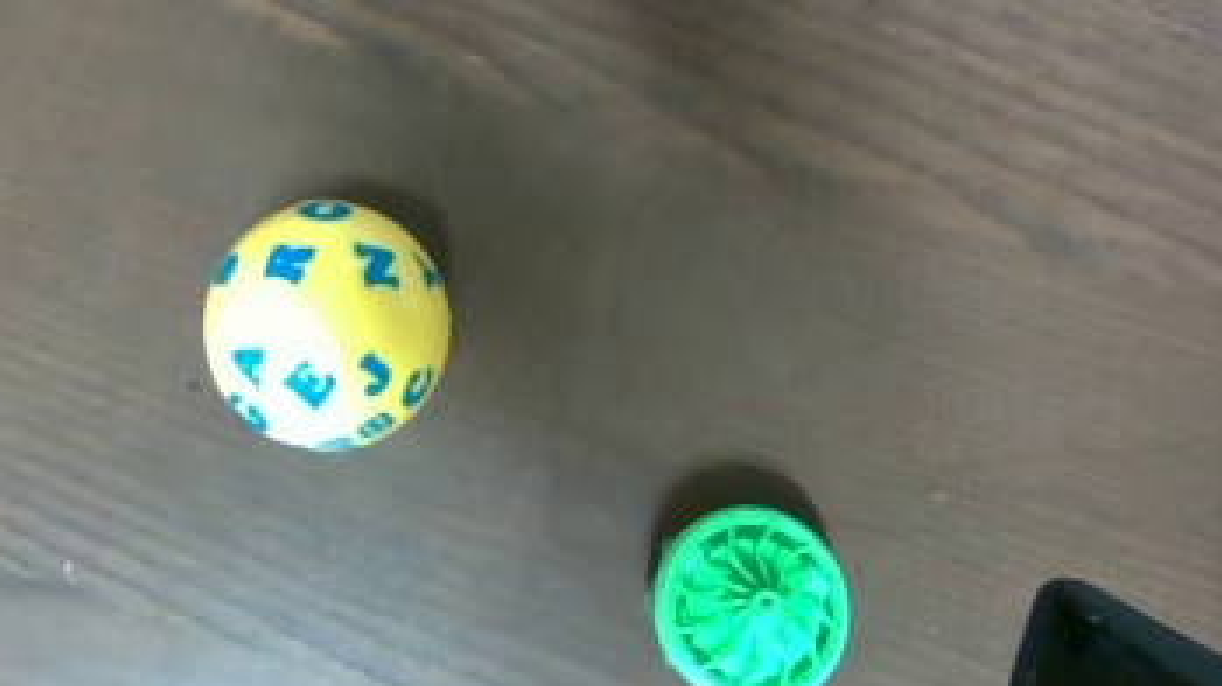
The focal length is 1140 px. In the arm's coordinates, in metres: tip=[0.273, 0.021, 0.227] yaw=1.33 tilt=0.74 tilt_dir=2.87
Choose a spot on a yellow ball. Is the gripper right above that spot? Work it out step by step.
Yellow ball: at (327, 295)
Going straight down, the gripper lands at: (423, 593)
Error right in the image ≈ -0.026 m
Error up in the image ≈ 0.071 m
Image right, in the arm's axes = (cos(yaw), sin(yaw)) = (cos(1.33), sin(1.33)) = (0.238, 0.971)
Image up, in the arm's axes = (-sin(yaw), cos(yaw)) = (-0.971, 0.238)
Move = error right · image right + error up · image up = -0.026 · (0.238, 0.971) + 0.071 · (-0.971, 0.238) = (-0.075, -0.008) m
Target = tip + move = (0.273, 0.021) + (-0.075, -0.008) = (0.198, 0.013) m
Distance to move = √((-0.075)² + (-0.008)²) = 0.075 m
Lined up (within 0.02 m)? 0.075 ≥ 0.02, so no
